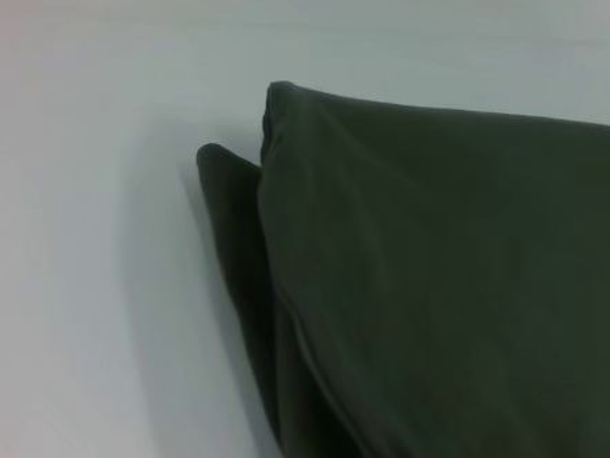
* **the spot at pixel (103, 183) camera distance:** 28 centimeters
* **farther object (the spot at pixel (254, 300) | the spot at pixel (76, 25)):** the spot at pixel (76, 25)
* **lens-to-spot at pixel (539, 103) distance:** 41 centimeters
